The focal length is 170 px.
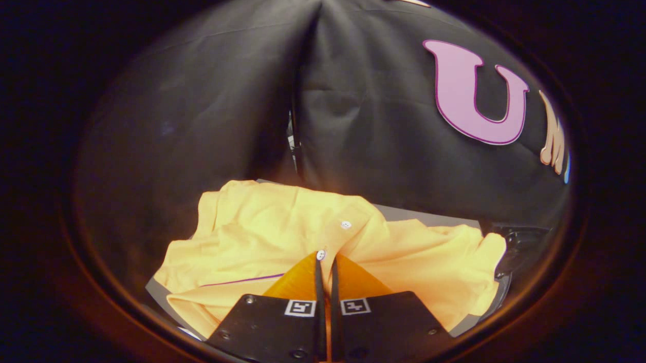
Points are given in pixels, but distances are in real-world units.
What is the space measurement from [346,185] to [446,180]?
313 mm

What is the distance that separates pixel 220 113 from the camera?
0.236 meters

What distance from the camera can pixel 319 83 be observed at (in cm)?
36.5

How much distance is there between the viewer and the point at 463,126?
11.06 inches

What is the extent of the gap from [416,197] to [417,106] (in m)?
0.314

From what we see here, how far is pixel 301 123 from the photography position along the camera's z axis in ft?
1.465

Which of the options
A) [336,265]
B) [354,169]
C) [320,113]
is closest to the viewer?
[336,265]

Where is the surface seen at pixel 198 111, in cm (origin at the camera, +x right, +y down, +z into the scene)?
(-21.1, -13.8, 20.2)

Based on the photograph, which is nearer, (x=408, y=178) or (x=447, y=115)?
(x=447, y=115)

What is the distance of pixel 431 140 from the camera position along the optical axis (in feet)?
1.171

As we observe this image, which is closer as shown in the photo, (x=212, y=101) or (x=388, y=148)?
(x=212, y=101)

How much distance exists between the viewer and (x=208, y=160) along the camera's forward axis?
272 mm

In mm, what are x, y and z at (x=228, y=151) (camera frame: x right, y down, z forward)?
(-186, -70, 292)

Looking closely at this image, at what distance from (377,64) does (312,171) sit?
40.6 centimetres

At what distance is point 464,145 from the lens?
30.7 cm

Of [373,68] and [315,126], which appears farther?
[315,126]

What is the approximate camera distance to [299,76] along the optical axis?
35.1cm

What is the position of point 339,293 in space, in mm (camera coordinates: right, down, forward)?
(9, 73, 75)

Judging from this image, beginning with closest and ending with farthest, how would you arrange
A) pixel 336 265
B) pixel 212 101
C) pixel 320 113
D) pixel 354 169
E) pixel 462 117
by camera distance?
1. pixel 336 265
2. pixel 212 101
3. pixel 462 117
4. pixel 320 113
5. pixel 354 169

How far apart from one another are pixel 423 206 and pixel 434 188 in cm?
8.6

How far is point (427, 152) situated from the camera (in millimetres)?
381

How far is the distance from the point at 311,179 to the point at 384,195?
0.810 feet

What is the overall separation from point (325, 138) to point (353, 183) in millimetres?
185
